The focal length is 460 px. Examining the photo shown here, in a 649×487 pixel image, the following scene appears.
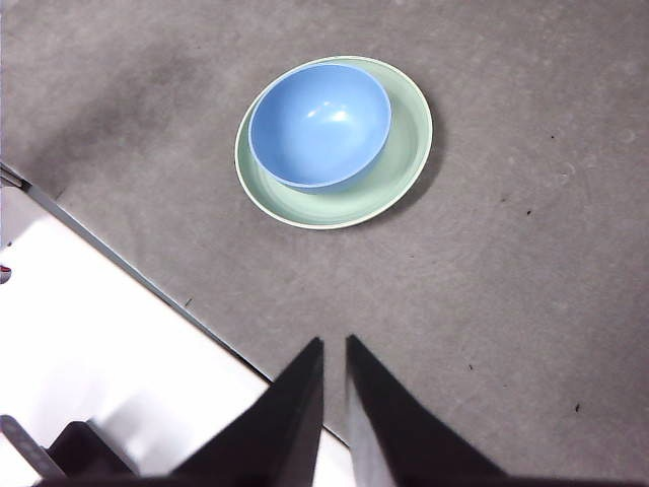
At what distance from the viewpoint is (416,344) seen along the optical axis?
0.389 m

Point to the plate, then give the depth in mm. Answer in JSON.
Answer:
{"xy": [403, 152], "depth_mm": 449}

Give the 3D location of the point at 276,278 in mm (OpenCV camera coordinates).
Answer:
(-54, 35, 435)

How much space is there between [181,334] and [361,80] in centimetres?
29.4

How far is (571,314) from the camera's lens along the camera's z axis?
375mm

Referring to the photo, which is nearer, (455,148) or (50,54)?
(455,148)

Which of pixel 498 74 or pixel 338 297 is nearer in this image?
pixel 338 297

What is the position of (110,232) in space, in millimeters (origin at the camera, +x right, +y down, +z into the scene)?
(-237, -10, 489)

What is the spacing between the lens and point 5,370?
453 mm

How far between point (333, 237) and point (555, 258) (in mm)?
196

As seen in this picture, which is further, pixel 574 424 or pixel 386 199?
pixel 386 199

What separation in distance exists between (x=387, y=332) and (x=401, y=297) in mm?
33

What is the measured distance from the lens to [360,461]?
100mm

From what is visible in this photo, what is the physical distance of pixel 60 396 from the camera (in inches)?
17.02

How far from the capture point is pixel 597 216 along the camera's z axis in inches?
15.68

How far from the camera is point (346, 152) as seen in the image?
456 millimetres

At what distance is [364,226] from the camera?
43.6 centimetres

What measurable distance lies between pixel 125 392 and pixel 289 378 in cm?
38.7

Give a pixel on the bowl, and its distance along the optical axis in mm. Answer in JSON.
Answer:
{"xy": [318, 124], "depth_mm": 472}
